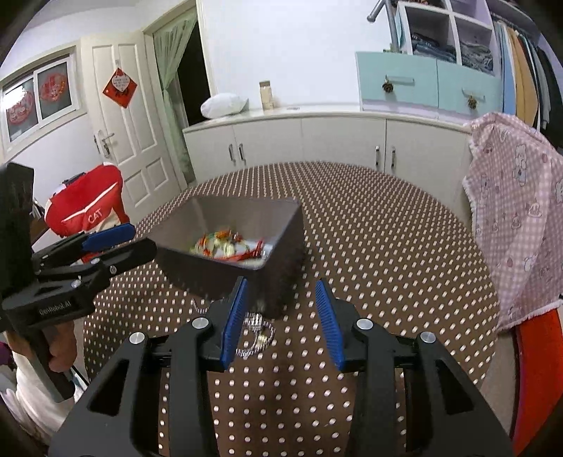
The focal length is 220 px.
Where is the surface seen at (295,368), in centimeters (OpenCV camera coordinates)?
(1.1, 10.6, 14.1)

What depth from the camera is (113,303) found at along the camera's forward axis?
0.204 m

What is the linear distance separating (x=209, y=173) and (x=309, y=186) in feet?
3.527

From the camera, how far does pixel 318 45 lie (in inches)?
37.48

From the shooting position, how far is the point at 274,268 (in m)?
0.159

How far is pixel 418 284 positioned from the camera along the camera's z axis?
0.592 ft

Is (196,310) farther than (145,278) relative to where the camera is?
No

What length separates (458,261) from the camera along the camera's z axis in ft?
0.611

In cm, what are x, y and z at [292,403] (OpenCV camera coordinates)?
(0.8, 12.4, 11.9)

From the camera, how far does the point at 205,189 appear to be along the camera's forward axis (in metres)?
0.437

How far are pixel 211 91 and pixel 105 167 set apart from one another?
108.0 cm

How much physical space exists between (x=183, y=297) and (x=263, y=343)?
0.105 m

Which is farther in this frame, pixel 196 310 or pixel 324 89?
pixel 324 89

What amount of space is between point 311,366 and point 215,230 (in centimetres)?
20.5

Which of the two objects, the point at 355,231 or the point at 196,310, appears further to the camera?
the point at 355,231

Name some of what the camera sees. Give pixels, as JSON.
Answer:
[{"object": "thin silver bead chain", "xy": [258, 337]}]

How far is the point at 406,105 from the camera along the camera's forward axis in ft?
2.382

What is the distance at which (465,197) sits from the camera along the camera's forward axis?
2.396 ft
